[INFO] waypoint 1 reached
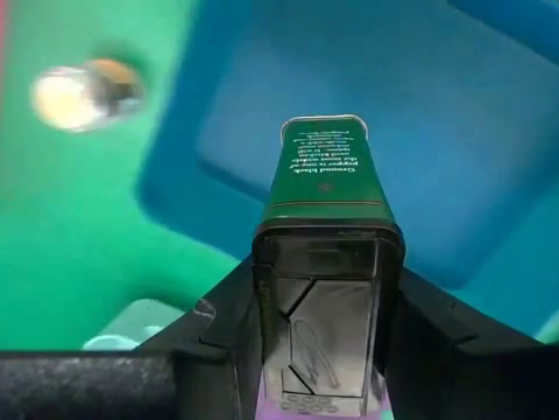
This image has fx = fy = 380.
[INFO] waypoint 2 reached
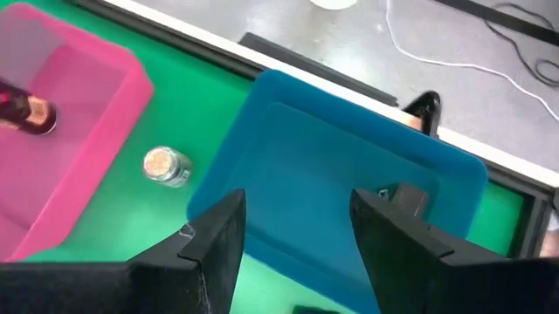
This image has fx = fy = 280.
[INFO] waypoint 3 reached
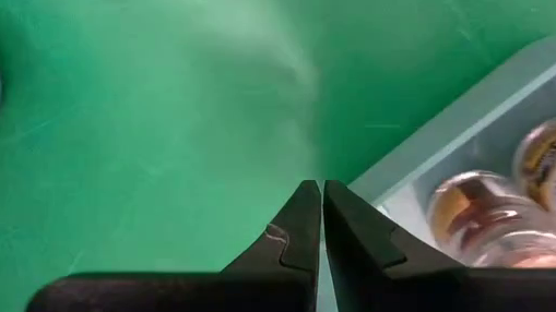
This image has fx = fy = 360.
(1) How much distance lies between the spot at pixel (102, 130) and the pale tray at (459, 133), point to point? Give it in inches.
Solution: 6.5 in
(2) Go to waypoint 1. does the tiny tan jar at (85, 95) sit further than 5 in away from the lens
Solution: yes
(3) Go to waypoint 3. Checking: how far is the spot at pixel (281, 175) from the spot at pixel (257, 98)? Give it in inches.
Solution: 1.5 in
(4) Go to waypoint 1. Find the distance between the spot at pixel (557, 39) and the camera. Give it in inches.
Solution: 7.4 in
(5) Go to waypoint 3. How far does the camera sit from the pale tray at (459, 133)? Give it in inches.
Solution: 4.6 in
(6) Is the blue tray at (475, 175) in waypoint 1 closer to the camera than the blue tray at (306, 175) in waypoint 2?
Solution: yes
